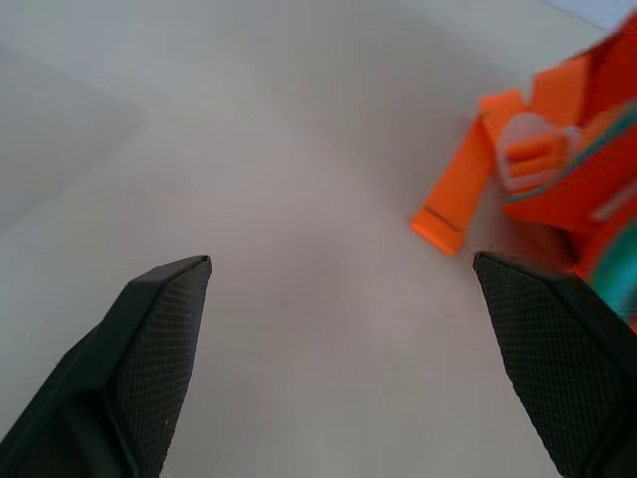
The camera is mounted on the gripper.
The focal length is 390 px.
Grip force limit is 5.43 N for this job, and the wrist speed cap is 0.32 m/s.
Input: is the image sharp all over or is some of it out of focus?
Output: It's not sharp all over; the item at the right edge looks blurry.
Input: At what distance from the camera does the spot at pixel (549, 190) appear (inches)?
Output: 6.2
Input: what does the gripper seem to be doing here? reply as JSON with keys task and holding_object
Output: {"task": "possibly approaching a strapped fabric item", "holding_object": false}
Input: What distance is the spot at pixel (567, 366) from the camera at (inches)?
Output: 2.6
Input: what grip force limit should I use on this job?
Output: Use a grip force limit of 5.43 N.
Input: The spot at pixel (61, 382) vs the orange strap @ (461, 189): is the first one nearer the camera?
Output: Yes
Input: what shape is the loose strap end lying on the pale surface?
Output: flat, straight strip
